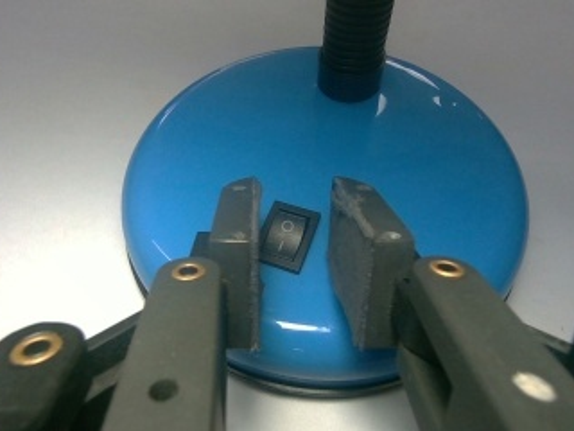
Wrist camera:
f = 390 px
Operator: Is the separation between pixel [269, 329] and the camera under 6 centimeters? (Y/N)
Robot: N
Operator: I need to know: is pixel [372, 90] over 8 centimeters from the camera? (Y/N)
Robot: Y
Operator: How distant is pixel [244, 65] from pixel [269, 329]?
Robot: 10.8 centimeters
